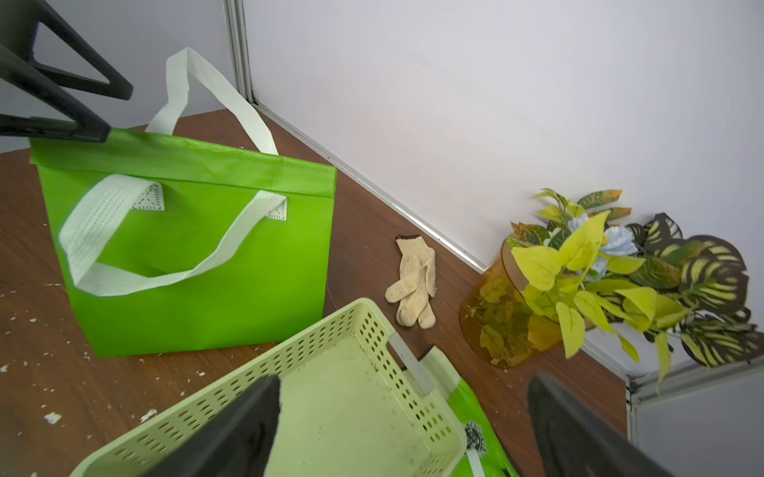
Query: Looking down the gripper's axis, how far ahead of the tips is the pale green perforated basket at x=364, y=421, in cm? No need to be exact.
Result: about 16 cm
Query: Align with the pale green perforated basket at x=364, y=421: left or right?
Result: left
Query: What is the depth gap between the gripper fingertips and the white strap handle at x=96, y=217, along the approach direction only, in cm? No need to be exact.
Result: about 13 cm
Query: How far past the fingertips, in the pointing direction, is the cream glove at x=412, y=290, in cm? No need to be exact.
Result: about 35 cm
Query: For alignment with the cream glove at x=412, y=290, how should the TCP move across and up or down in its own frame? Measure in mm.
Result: right: 38 mm, then down: 222 mm
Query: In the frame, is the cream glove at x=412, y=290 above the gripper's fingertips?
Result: yes
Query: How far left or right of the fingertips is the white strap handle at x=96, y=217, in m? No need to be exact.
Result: left: 0.24 m
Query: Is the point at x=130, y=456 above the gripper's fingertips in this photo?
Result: no
